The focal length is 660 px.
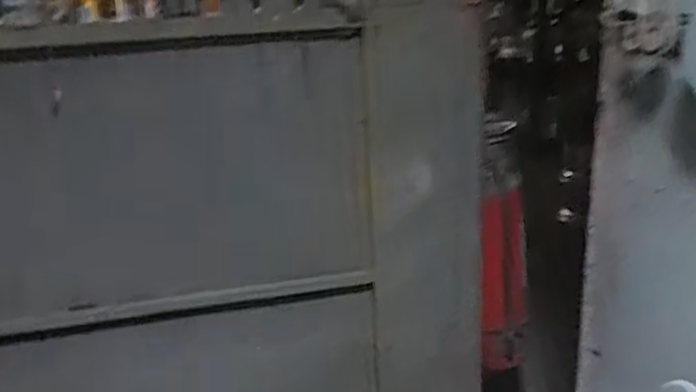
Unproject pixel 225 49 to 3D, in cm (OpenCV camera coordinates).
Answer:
(-26.3, -31.4, 143.8)

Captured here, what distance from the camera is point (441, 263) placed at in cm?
175.0

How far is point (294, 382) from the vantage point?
5.991ft

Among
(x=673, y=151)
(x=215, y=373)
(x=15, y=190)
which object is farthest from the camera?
(x=215, y=373)

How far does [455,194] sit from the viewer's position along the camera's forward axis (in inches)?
64.91

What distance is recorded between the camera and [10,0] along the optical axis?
1.239 metres

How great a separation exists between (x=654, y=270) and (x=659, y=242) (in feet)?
0.143

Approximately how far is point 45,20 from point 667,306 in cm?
115.1

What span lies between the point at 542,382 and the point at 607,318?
0.910 m

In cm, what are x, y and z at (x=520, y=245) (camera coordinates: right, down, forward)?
(43.0, 12.5, 164.6)

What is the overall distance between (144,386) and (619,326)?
1150 millimetres

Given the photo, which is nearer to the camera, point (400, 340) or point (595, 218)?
point (595, 218)

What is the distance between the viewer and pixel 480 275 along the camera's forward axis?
1.746 m

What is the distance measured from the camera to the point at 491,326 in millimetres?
1773

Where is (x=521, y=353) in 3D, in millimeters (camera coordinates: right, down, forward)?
(473, 431, 1789)

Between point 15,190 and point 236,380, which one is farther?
point 236,380

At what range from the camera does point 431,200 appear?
1.638 meters

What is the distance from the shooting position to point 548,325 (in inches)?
69.86

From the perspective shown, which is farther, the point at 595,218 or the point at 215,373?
the point at 215,373

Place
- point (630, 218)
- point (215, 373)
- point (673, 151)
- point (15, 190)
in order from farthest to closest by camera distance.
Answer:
point (215, 373) → point (15, 190) → point (630, 218) → point (673, 151)

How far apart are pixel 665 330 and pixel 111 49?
43.65 inches

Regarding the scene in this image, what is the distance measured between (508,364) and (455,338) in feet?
0.531

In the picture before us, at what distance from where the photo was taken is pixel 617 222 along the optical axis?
3.118 ft
